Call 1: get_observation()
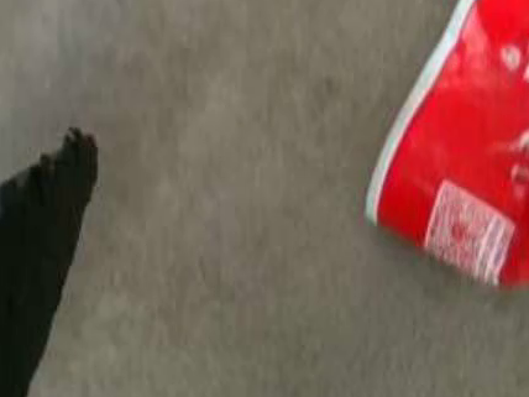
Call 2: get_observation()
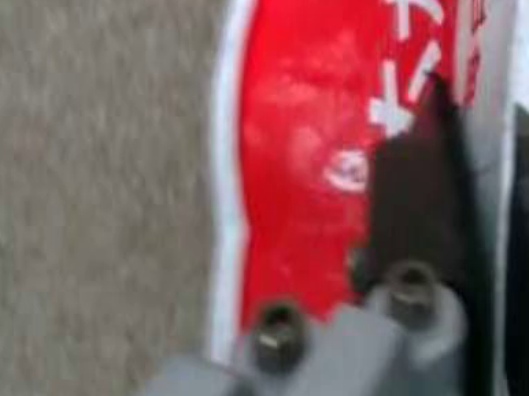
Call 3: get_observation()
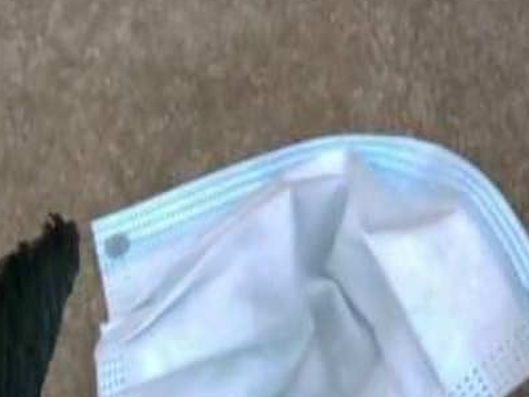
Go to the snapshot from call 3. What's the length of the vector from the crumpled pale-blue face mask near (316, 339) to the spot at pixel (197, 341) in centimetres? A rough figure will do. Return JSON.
{"estimate_cm": 3}
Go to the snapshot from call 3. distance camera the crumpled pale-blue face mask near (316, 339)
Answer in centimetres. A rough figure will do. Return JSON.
{"estimate_cm": 18}
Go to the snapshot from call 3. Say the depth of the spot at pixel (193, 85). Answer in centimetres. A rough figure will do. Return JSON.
{"estimate_cm": 23}
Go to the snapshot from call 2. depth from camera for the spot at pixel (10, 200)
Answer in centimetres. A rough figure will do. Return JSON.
{"estimate_cm": 17}
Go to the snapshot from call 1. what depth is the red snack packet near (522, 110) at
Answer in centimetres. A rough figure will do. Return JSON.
{"estimate_cm": 27}
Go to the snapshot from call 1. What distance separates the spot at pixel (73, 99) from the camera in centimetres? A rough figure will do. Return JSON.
{"estimate_cm": 34}
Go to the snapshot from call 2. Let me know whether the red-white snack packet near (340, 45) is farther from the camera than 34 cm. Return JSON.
{"estimate": false}
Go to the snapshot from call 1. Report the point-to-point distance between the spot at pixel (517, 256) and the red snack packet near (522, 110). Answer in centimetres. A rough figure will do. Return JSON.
{"estimate_cm": 5}
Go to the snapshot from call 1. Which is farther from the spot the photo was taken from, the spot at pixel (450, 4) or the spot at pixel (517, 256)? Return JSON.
{"estimate": "spot at pixel (450, 4)"}
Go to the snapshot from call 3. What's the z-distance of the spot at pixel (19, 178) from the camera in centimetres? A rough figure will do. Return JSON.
{"estimate_cm": 22}
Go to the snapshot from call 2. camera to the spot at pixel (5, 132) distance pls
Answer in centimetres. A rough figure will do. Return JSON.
{"estimate_cm": 17}
